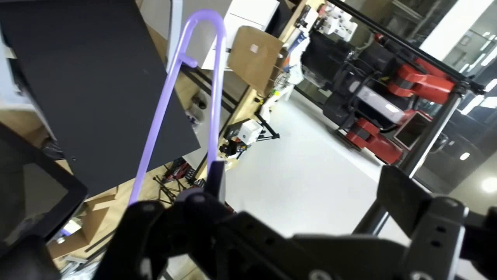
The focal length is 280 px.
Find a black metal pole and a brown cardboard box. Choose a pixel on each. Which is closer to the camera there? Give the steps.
Black metal pole: at (413, 163), depth: about 40.9 cm
Brown cardboard box: at (254, 62), depth: about 148.3 cm
Compare the depths: 40.9 < 148.3
Closer: black metal pole
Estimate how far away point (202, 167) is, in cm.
201.5
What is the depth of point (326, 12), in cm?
178.8
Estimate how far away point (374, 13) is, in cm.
533.5
